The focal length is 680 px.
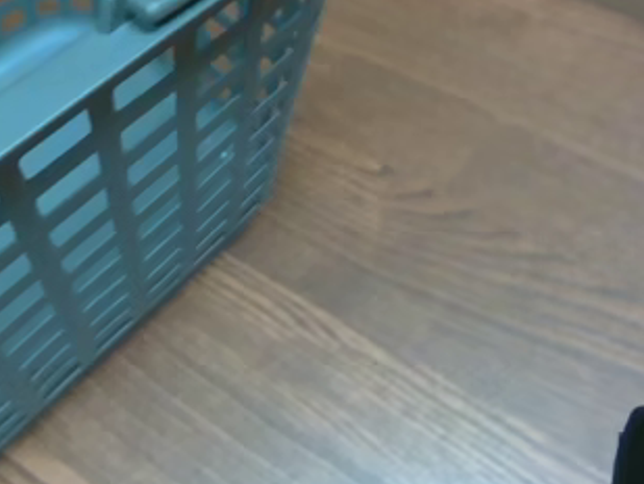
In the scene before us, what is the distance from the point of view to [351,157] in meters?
0.495

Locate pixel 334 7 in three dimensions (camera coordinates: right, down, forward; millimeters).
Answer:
(10, -199, 571)

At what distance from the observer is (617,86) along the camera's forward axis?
0.558m

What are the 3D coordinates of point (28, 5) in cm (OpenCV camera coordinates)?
(-20.9, -16.9, 45.5)

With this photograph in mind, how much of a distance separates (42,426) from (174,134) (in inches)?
8.68

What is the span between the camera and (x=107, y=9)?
163 millimetres

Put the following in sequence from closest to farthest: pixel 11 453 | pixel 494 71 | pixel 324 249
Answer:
pixel 11 453, pixel 324 249, pixel 494 71

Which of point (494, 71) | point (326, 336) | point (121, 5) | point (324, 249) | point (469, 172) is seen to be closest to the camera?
point (121, 5)

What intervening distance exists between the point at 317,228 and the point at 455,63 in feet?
0.639

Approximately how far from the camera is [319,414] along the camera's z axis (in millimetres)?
403

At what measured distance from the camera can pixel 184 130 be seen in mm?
255

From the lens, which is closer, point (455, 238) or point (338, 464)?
point (338, 464)

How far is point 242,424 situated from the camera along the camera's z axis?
395 millimetres

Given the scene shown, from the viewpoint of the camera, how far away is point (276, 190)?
1.554 feet

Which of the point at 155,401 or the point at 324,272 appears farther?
the point at 324,272

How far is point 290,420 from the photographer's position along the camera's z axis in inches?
15.73

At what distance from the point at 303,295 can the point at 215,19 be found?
236 millimetres

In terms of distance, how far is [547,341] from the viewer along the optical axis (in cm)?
44.2

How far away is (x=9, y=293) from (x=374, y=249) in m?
0.272

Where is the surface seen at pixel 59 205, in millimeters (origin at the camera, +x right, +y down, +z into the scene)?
(-88, -12, 218)

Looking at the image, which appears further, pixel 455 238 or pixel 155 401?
pixel 455 238

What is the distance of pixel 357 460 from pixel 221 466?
3.01 inches

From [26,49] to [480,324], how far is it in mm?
371
